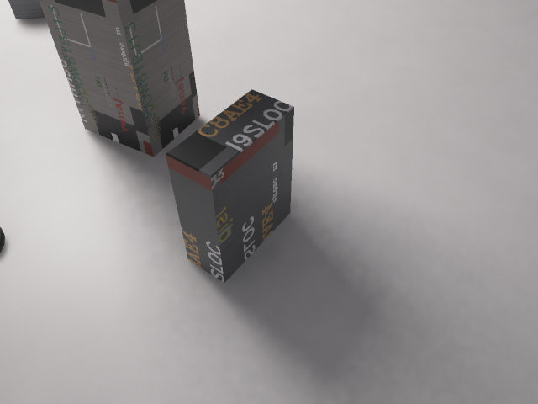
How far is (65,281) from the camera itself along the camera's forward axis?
290 mm

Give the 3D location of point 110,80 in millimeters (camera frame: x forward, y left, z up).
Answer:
(332, 111, 85)

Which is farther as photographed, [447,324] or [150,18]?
[150,18]

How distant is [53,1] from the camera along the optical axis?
1.012ft

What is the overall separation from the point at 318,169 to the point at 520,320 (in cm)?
16.5

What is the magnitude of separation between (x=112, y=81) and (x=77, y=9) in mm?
50

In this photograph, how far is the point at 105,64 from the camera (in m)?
0.323

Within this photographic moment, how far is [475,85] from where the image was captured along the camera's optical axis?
1.425 ft

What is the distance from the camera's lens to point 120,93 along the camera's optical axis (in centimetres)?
33.6

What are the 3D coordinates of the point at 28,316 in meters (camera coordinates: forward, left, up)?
(0.274, 0.139, -0.066)

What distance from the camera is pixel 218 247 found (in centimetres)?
26.3

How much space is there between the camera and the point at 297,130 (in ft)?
1.280

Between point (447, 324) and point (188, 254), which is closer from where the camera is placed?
point (447, 324)

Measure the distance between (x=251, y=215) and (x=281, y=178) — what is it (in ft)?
0.100

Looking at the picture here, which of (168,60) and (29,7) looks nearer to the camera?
(168,60)

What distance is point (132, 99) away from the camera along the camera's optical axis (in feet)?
1.096
